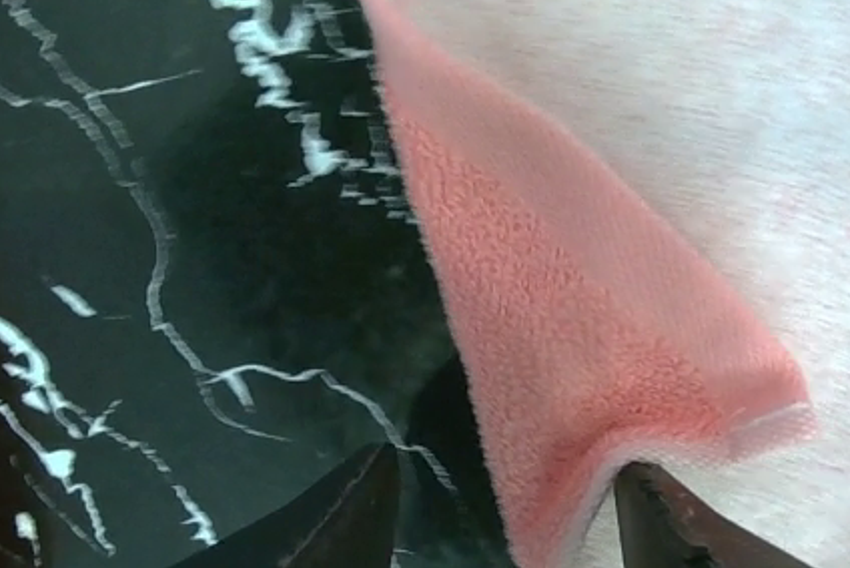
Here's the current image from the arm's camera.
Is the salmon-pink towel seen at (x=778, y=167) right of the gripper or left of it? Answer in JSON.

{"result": "right"}

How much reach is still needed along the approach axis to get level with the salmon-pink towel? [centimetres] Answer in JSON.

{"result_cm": 3.4}

